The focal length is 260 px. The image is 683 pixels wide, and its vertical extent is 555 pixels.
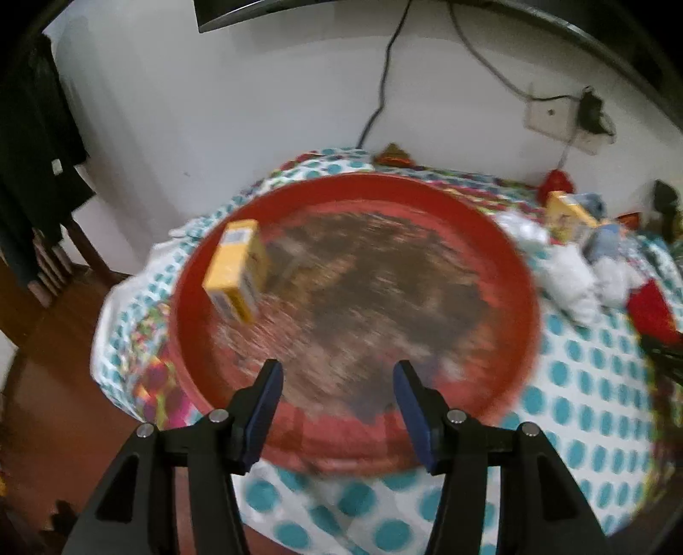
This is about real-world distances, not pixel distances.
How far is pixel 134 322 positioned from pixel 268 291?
0.324 meters

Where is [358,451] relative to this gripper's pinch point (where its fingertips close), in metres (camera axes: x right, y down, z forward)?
(0.014, 0.066, 0.015)

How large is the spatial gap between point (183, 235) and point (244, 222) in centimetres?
47.9

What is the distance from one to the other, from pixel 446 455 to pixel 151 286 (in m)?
0.602

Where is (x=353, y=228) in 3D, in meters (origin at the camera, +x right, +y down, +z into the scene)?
(0.019, -0.076, 0.296)

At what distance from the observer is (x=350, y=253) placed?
26.8 centimetres

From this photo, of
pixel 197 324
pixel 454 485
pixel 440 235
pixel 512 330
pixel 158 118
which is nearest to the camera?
pixel 454 485

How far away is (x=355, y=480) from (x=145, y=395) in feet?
0.628

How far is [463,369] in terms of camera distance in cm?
17.6

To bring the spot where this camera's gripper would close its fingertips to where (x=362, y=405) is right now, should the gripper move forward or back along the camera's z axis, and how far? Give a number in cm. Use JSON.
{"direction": "forward", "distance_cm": 3.8}

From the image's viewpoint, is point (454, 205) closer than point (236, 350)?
No

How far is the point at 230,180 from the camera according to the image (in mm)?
539

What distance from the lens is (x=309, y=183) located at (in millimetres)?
314

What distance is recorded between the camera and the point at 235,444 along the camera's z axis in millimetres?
66

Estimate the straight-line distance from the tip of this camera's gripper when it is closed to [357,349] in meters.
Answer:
0.069

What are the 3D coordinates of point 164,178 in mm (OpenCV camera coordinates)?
(-482, -326, 566)

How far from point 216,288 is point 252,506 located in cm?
16.0

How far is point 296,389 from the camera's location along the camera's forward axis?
0.589 feet

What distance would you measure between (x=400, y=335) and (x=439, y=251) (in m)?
0.113

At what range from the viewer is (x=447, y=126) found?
34.0cm

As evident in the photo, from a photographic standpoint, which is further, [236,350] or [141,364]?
[141,364]

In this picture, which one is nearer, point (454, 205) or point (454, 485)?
point (454, 485)

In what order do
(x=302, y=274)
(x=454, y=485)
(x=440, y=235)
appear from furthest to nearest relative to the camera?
(x=440, y=235) > (x=302, y=274) > (x=454, y=485)

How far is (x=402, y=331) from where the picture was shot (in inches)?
8.03

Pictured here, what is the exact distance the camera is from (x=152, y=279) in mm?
490

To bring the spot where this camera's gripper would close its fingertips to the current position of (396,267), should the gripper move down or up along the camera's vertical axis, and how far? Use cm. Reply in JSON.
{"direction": "up", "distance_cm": 6.1}

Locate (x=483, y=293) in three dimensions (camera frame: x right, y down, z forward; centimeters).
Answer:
(13.8, -0.1, 22.0)
